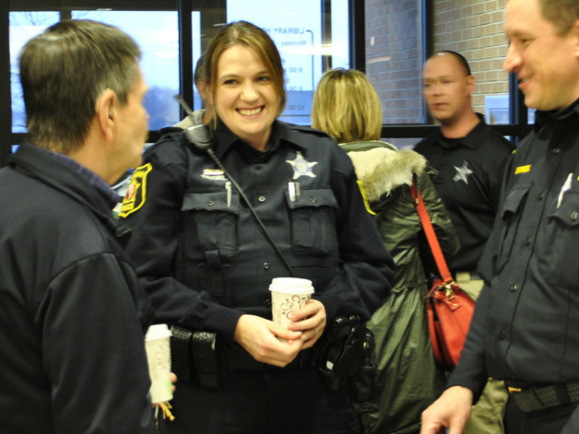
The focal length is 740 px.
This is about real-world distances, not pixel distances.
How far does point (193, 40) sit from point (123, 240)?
2689 mm

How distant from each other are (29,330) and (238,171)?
3.18ft

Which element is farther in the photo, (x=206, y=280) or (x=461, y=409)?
(x=206, y=280)

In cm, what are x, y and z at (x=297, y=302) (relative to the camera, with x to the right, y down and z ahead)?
(2, 20, 170)

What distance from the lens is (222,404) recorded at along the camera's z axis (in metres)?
1.83

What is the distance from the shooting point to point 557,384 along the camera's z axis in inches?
56.4

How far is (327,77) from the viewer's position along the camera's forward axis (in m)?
3.02

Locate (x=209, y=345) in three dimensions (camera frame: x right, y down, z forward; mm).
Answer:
(-189, 304, 1784)

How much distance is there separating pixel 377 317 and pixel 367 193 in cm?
48

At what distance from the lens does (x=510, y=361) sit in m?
1.50

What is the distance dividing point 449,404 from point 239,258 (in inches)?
24.5

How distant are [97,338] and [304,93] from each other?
3.33m

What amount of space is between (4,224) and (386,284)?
3.88 ft

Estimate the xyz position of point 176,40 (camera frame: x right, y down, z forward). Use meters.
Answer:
(-0.58, -0.90, 3.79)

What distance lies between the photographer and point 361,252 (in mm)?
2016

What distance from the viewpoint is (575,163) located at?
1.51 meters

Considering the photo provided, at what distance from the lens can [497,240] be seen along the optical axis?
1719 millimetres

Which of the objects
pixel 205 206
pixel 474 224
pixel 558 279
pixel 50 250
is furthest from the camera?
pixel 474 224

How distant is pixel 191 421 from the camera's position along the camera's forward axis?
1.85 metres

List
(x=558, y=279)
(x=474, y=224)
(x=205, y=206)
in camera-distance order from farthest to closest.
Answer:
(x=474, y=224) → (x=205, y=206) → (x=558, y=279)

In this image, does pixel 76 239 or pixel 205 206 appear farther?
pixel 205 206

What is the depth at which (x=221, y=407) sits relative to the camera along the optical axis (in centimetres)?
183

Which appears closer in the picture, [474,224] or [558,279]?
[558,279]
